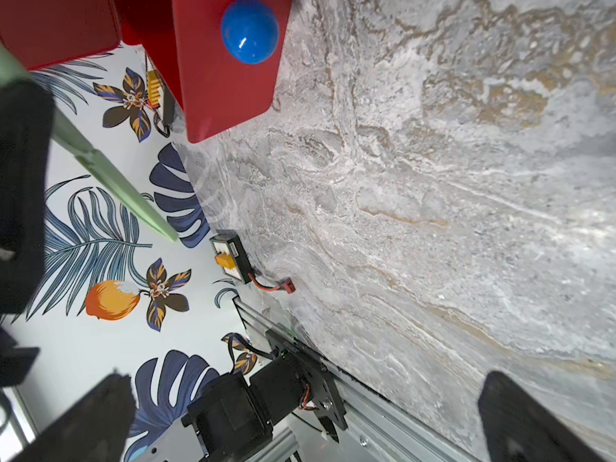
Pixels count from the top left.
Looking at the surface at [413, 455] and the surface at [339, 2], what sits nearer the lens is the surface at [339, 2].
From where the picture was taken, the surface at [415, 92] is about 15.3 cm away.
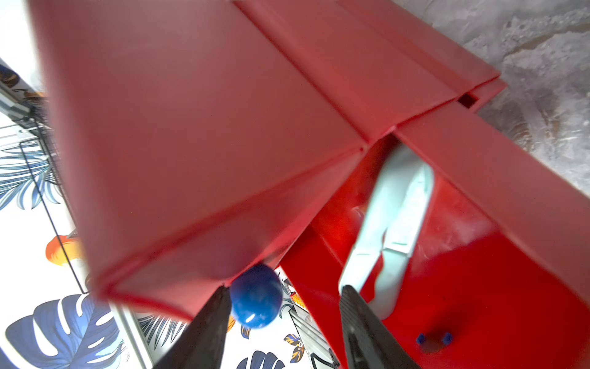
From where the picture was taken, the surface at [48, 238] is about 47.5 cm away.
